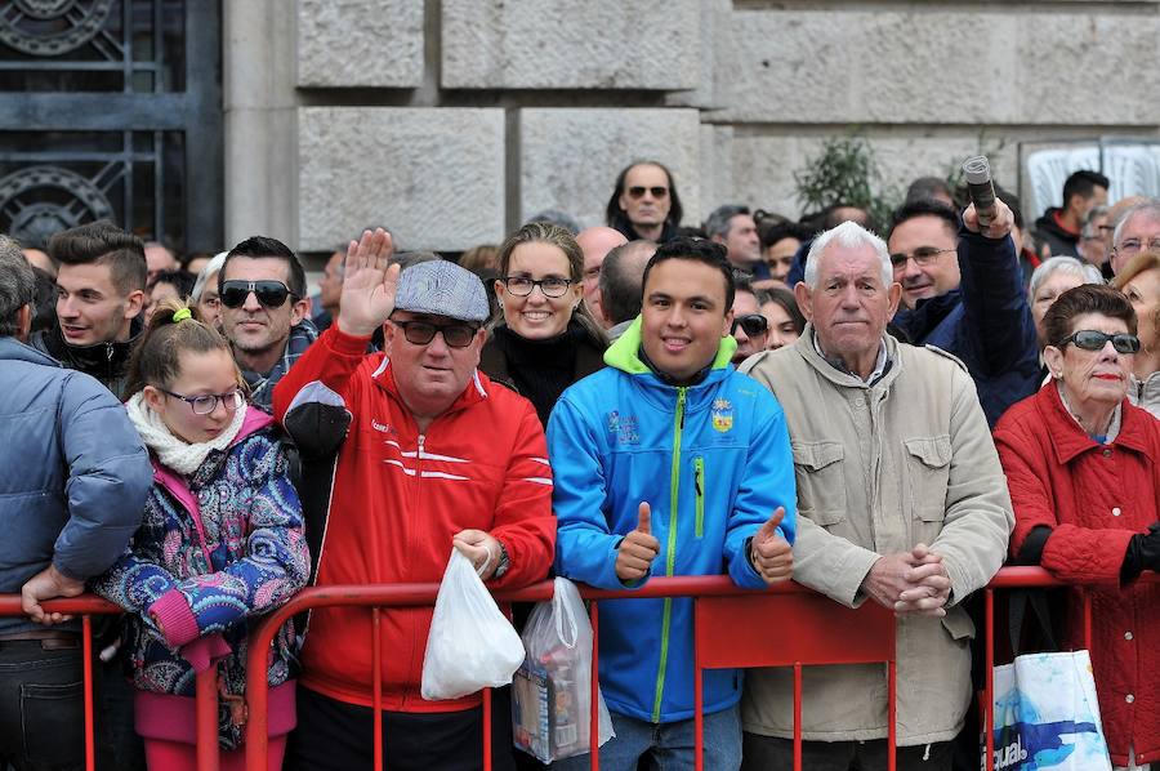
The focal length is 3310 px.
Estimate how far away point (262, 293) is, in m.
9.05
